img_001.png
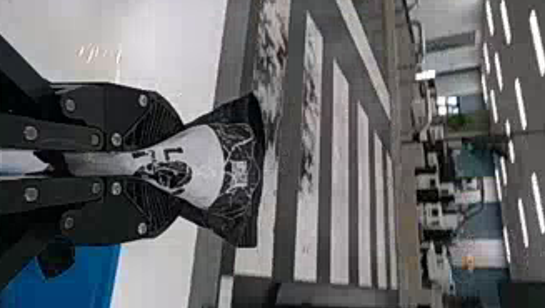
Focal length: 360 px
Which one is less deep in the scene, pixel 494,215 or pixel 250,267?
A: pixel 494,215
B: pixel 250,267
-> B
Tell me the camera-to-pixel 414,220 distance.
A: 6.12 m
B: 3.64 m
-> A
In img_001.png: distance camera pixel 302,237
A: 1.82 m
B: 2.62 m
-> B
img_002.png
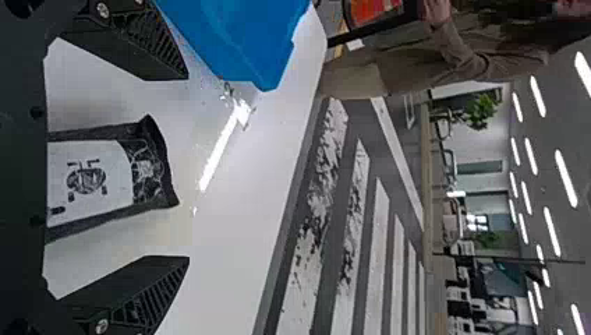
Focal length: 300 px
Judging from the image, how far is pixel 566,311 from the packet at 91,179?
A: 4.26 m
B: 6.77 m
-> B
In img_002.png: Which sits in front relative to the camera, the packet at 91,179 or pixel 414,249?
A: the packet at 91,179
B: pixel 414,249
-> A
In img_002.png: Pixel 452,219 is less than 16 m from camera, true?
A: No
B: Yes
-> B
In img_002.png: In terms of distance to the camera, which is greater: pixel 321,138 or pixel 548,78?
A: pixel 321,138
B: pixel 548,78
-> B
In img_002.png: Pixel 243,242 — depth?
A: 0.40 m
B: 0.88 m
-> A
